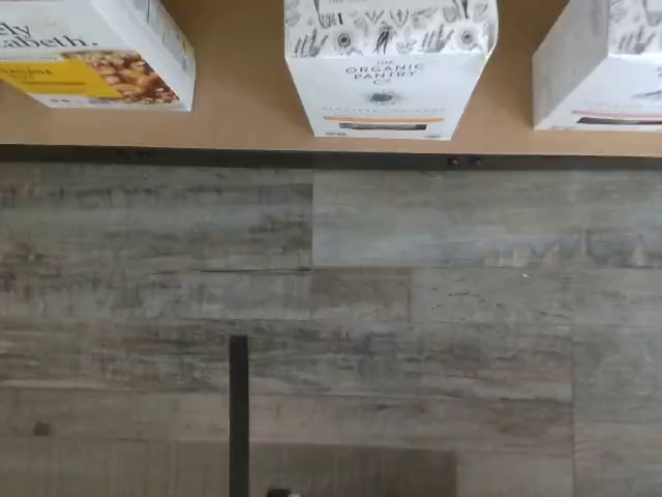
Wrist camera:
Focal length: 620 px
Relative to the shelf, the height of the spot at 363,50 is 18.3cm.
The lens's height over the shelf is 54.1cm.
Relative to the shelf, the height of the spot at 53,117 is 0.0cm.
